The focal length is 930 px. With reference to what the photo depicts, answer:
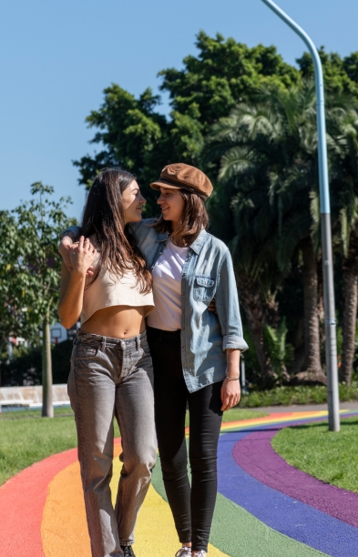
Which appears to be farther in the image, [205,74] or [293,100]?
[205,74]

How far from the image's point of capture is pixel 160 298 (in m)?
4.65

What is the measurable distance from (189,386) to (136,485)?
0.55m

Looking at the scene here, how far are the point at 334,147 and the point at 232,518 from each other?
22.5 meters

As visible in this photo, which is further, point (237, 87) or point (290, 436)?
point (237, 87)

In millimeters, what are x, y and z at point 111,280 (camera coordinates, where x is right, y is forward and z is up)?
(-326, 4522, -11)

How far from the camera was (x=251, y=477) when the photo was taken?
8756 millimetres

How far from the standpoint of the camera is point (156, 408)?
4707mm

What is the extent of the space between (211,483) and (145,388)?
579 mm

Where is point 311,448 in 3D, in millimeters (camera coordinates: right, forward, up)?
(1582, 11214, -2032)

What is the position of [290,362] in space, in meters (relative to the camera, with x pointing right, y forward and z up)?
(3.79, 31.84, -2.87)

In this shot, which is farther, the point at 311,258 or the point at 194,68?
the point at 194,68

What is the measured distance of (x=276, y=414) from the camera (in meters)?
21.3

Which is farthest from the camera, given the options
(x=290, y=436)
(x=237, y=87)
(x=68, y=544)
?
(x=237, y=87)

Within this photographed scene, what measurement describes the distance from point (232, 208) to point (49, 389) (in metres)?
7.99

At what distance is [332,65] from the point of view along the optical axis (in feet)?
137

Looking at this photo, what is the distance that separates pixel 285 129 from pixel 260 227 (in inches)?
135

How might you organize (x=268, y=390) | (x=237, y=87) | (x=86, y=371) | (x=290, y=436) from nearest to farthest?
(x=86, y=371)
(x=290, y=436)
(x=268, y=390)
(x=237, y=87)

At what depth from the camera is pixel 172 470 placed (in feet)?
15.5

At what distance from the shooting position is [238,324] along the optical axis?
184 inches

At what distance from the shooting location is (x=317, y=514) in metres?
6.50

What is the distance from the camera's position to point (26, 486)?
8530 millimetres

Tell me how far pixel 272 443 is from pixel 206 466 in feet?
25.6
